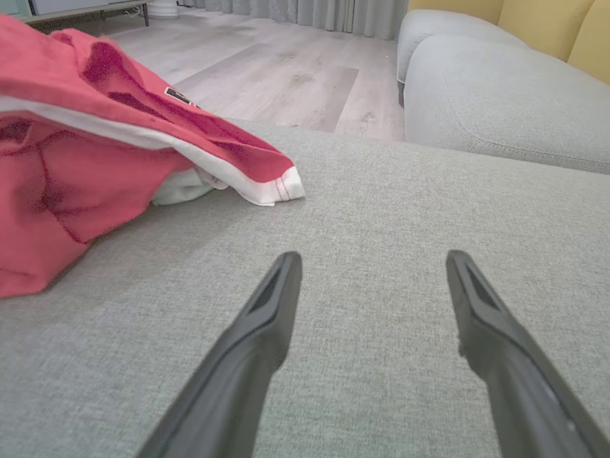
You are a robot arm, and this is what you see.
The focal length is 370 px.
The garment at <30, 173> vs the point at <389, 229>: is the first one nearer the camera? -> Yes.
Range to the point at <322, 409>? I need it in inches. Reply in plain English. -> It's about 5.8 inches away.
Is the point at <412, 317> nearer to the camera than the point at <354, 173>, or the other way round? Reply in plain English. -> The point at <412, 317> is in front.
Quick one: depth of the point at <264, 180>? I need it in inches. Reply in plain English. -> The depth is 10.4 inches.
